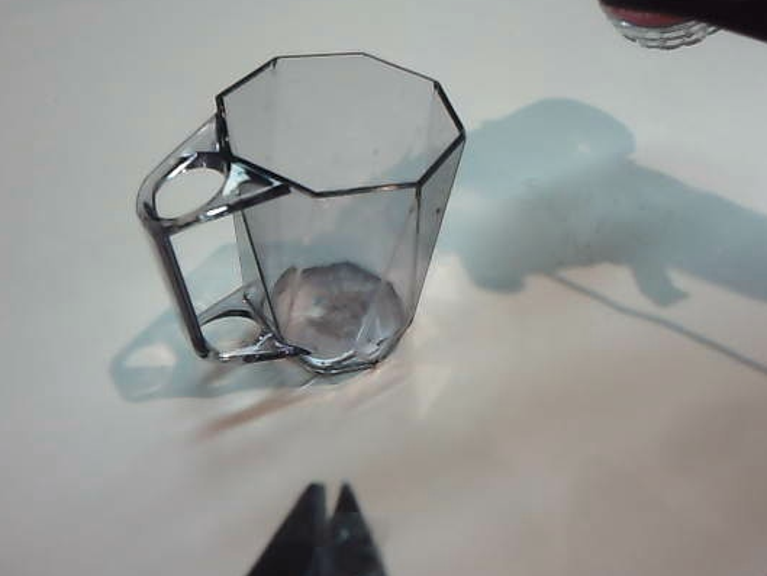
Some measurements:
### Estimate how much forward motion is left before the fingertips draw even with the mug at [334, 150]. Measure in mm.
178 millimetres

